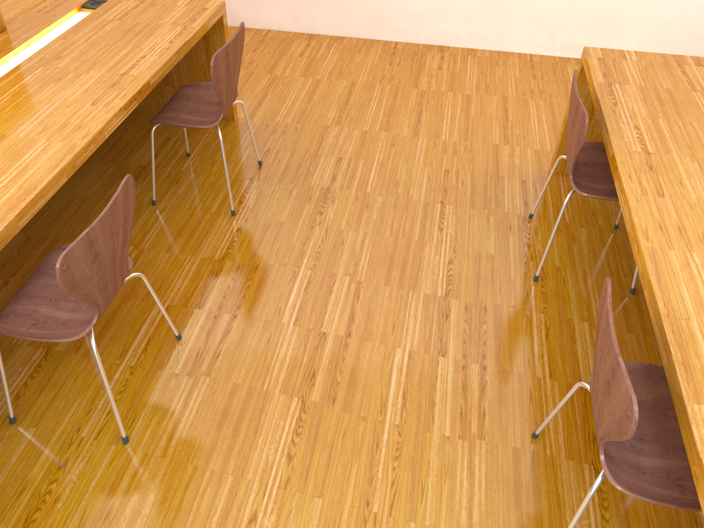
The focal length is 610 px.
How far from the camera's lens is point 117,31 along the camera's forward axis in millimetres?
2561

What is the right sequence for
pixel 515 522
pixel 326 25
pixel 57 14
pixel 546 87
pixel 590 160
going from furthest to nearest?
pixel 326 25
pixel 546 87
pixel 57 14
pixel 590 160
pixel 515 522

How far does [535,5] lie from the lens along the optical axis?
3.82 metres

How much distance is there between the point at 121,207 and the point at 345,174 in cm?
145

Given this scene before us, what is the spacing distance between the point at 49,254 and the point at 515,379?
1.51 metres

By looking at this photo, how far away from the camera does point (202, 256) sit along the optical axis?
2416 millimetres

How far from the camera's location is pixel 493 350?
6.86ft

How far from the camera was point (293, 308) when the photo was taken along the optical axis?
87.3 inches

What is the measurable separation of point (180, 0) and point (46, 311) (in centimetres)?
181

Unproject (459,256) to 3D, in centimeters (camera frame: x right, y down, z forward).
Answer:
(43, -3, 246)

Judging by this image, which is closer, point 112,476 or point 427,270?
point 112,476

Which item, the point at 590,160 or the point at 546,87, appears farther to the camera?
the point at 546,87

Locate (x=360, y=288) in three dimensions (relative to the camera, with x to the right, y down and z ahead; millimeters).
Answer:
(32, 92, 2305)

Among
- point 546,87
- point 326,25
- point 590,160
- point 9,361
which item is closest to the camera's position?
point 9,361

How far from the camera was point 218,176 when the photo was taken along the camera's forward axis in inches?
112

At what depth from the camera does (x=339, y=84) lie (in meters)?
3.60

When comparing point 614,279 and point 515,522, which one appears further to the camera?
point 614,279

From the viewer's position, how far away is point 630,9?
374 centimetres

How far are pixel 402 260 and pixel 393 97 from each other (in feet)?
4.63

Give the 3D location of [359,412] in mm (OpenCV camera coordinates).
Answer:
(24, 461, 1888)

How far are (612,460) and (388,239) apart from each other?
136 centimetres

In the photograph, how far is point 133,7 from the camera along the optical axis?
2770 mm

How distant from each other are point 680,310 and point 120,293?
71.7 inches
